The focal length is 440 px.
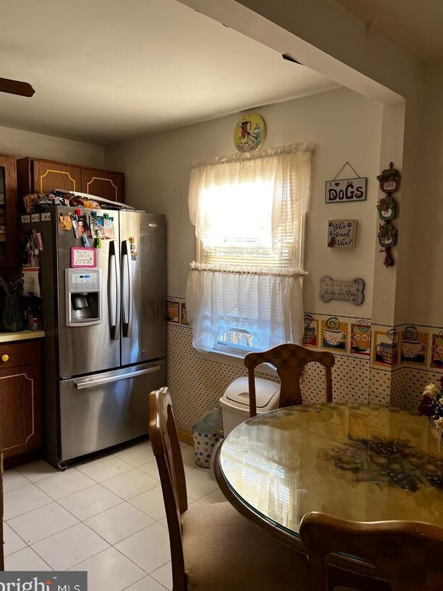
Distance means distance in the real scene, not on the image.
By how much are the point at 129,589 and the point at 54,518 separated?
749mm

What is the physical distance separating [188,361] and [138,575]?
5.42 feet

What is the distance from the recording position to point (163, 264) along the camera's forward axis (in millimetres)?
3645

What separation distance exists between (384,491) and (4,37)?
2.41 metres

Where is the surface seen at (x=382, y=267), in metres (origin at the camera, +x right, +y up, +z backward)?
(0.85, 0.15, -2.33)

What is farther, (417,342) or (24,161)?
(24,161)

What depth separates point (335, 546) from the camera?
2.76 ft

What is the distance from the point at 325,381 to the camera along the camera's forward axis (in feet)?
7.92

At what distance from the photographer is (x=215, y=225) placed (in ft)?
10.5

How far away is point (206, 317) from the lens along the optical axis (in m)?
3.31

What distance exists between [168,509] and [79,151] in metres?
3.47

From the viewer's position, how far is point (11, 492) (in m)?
2.80

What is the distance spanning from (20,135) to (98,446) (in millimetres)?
2550

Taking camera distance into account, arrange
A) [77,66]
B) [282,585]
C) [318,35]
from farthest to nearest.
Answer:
[77,66], [318,35], [282,585]

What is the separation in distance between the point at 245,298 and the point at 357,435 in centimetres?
146

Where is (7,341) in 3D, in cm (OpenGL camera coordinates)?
(-144, -31, -297)

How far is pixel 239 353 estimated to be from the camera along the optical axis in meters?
3.17

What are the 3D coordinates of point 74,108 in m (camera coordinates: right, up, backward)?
(-1.00, 1.28, -3.01)

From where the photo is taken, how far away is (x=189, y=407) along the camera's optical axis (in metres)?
3.58

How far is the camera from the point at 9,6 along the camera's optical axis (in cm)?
174

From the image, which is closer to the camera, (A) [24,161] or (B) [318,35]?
(B) [318,35]

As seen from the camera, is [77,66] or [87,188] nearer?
[77,66]

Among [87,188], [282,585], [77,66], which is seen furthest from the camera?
[87,188]
